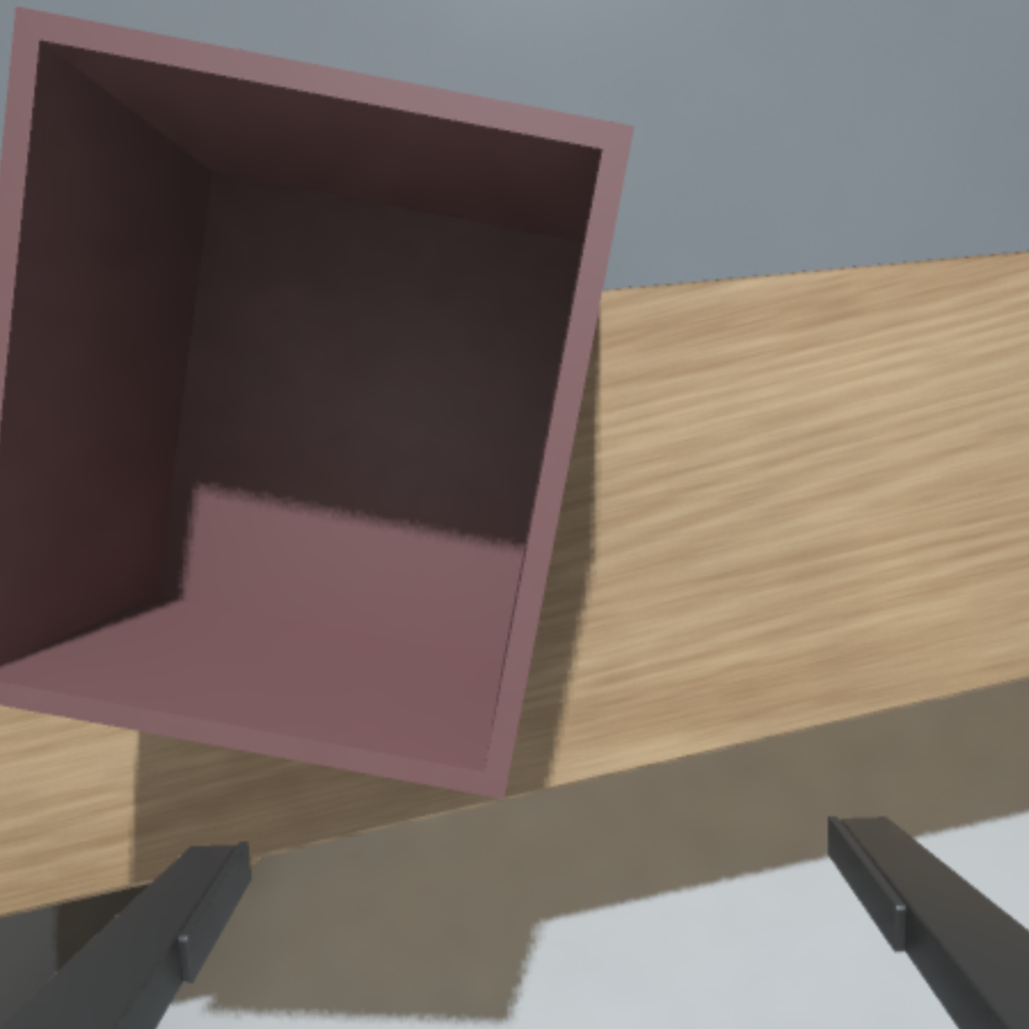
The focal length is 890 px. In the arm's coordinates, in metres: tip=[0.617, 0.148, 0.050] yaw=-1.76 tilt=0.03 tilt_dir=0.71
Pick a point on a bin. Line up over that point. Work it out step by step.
Bin: pixel (275, 401)
Where the gripper would land: (541, 637)
Offset right in the image ≈ -0.072 m
Offset up in the image ≈ 0.072 m
Image right, in the arm's axes = (cos(yaw), sin(yaw)) = (cos(-1.76), sin(-1.76)) = (-0.188, -0.982)
Image up, in the arm's axes = (-sin(yaw), cos(yaw)) = (0.982, -0.188)
Move = offset right × image right + offset up × image up = -0.072 × (-0.188, -0.982) + 0.072 × (0.982, -0.188) = (0.084, 0.057) m
Goal = tip + move = (0.617, 0.148) + (0.084, 0.057) = (0.701, 0.205) m
Length of the move = √(0.084² + 0.057²) = 0.102 m
Lined up to begin with (within 0.02 m)? 0.102 ≥ 0.02, so no
